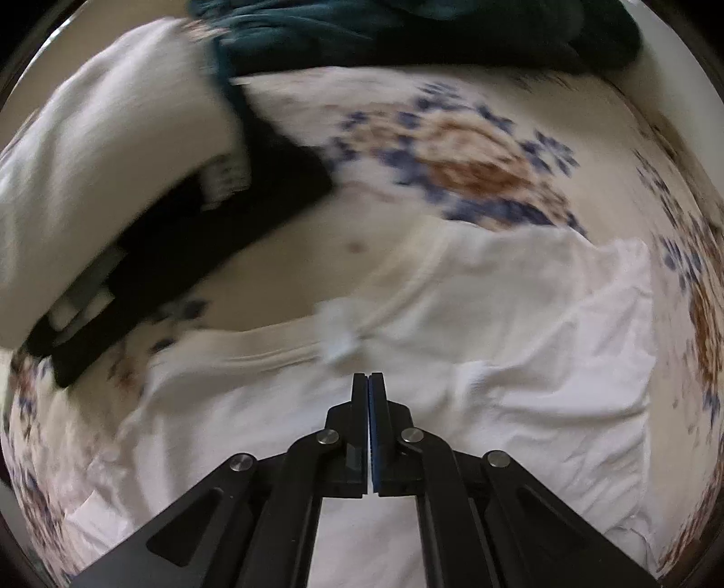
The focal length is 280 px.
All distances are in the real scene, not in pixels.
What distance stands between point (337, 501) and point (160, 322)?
0.16 meters

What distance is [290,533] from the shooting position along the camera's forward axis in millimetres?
40

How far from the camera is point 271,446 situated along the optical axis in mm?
122

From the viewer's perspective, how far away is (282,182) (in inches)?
6.49

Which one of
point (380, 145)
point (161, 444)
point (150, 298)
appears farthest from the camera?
point (380, 145)

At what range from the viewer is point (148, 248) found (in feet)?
0.45

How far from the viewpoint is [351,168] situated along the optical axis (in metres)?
0.17

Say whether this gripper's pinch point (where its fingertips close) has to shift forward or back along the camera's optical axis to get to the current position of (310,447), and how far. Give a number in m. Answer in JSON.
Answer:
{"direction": "back", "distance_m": 0.063}

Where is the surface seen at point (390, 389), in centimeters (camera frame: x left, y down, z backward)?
(-1.3, 4.1, -13.2)

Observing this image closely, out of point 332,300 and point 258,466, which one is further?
point 332,300

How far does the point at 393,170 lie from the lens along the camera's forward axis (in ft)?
0.56

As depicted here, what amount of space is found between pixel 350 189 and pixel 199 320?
0.423 ft

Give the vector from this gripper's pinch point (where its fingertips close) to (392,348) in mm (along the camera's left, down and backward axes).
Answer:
(-14, -13, -7)

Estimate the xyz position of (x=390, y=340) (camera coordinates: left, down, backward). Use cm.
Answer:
(-1.3, 1.7, -13.8)

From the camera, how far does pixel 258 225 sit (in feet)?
0.51

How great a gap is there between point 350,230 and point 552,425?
0.17 metres

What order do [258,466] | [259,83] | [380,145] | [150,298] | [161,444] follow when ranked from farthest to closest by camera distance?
[259,83] > [380,145] > [150,298] > [161,444] > [258,466]

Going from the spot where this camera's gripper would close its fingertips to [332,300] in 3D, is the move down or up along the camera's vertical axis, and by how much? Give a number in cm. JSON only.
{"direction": "up", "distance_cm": 3.8}

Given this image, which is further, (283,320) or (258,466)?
(283,320)

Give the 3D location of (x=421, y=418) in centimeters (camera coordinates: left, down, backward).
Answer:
(-2.8, 5.5, -12.5)

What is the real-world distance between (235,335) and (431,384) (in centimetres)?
10.5

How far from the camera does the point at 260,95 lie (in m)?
0.23

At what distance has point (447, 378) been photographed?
134 millimetres

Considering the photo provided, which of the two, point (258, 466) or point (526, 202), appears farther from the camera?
point (526, 202)

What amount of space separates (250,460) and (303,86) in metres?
0.34

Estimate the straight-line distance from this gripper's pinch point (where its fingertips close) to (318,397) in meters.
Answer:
0.03

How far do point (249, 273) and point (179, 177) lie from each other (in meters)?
0.07
